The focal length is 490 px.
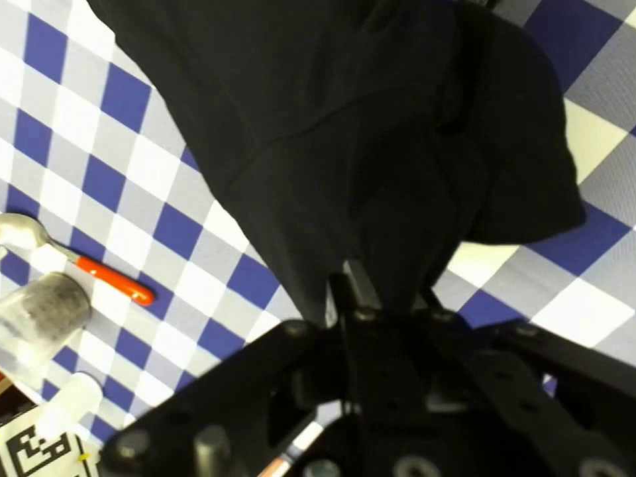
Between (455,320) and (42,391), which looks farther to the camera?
(42,391)

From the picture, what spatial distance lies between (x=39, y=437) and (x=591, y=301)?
173.2cm

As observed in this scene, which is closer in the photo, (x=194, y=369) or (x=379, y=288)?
(x=379, y=288)

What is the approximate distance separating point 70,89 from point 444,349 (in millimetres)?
417

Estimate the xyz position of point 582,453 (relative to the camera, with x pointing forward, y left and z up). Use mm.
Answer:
(79, -41, -34)

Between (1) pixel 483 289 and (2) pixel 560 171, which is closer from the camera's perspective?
(2) pixel 560 171

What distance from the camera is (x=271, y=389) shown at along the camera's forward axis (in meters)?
0.102

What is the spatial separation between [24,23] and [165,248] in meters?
0.228

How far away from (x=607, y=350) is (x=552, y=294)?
5.4 cm

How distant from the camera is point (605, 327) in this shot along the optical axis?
0.347 meters

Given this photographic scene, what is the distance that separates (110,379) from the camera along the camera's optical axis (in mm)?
581

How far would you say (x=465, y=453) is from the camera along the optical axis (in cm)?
8.7

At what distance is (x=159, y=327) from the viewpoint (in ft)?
1.675

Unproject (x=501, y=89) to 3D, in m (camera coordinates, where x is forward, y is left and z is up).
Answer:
(0.264, -0.096, 0.079)

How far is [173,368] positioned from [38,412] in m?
1.307

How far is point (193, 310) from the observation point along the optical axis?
1.579ft

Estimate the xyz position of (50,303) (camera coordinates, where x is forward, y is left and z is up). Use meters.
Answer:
(0.486, 0.278, -0.067)

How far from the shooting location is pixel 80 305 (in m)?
0.517

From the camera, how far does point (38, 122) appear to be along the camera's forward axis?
0.442 m

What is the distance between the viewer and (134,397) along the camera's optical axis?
0.580 m

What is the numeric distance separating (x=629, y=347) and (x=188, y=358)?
1.290 feet

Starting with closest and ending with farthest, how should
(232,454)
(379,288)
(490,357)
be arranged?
(232,454) < (490,357) < (379,288)

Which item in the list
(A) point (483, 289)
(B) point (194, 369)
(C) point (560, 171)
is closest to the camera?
(C) point (560, 171)
